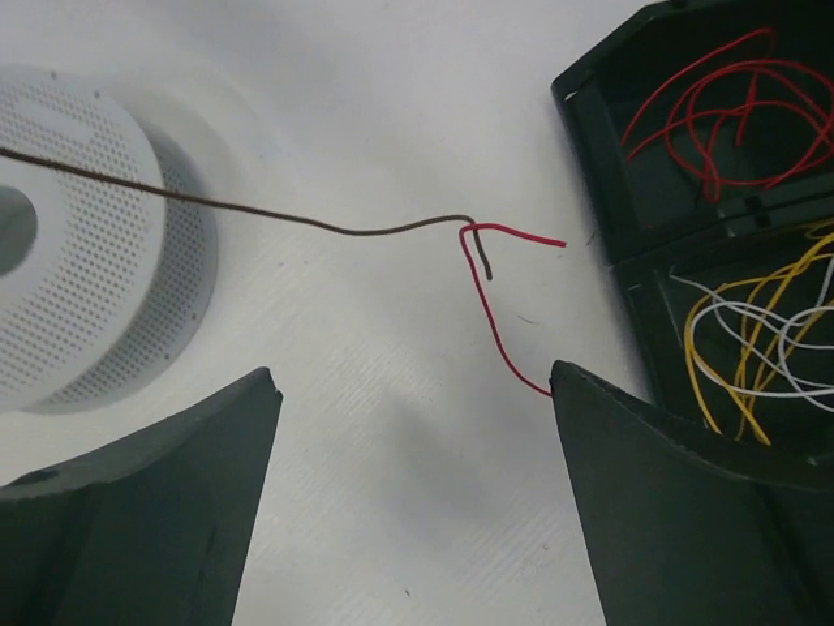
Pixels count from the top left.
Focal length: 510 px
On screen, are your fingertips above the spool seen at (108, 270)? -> No.
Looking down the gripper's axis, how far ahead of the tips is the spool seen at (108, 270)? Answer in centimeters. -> Approx. 10.7 centimeters.
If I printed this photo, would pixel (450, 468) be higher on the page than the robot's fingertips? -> No.
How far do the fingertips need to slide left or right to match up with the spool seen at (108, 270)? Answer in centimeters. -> For the spool seen at (108, 270): 16.1 centimeters left.
